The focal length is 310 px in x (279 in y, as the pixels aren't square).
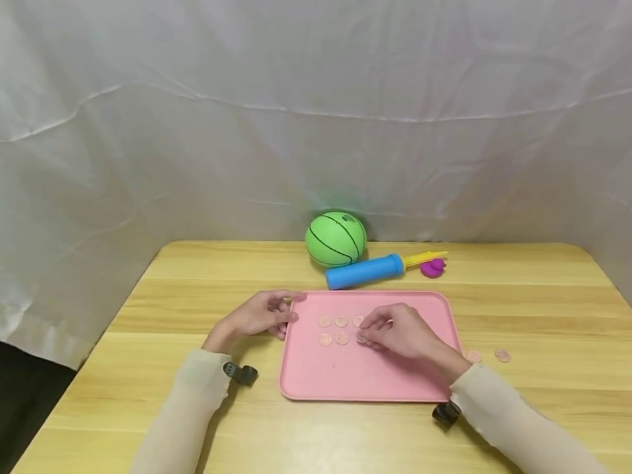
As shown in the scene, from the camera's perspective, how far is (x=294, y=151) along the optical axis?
565mm

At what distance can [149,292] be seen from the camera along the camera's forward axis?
697 millimetres

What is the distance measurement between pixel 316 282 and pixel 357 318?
125 millimetres

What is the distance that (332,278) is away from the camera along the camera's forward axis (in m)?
0.662

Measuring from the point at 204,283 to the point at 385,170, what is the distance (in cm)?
46.7

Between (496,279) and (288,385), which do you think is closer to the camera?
(288,385)

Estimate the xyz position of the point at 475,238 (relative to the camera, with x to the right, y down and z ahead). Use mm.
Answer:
(381, 4, 719)

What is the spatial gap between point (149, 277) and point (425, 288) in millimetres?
603

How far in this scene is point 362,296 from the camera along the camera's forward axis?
0.647 m

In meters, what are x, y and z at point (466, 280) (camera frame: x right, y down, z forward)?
(0.322, 0.102, 0.644)

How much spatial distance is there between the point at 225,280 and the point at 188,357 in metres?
0.253

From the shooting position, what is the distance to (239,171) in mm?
615

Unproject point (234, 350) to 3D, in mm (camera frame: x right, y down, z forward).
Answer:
(-145, 227, 581)

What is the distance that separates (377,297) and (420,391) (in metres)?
0.208

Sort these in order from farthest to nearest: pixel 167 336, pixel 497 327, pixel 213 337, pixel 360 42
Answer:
pixel 167 336 → pixel 497 327 → pixel 213 337 → pixel 360 42

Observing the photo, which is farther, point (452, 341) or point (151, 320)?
point (151, 320)

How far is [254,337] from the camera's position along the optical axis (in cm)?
58.7

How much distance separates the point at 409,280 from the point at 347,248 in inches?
6.32

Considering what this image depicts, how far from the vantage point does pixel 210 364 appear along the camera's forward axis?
46.3 centimetres

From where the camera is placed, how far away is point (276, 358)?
555 millimetres

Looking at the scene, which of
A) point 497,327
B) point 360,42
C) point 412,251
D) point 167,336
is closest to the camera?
point 360,42

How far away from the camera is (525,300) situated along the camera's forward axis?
0.584 metres

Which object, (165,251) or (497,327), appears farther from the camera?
(165,251)
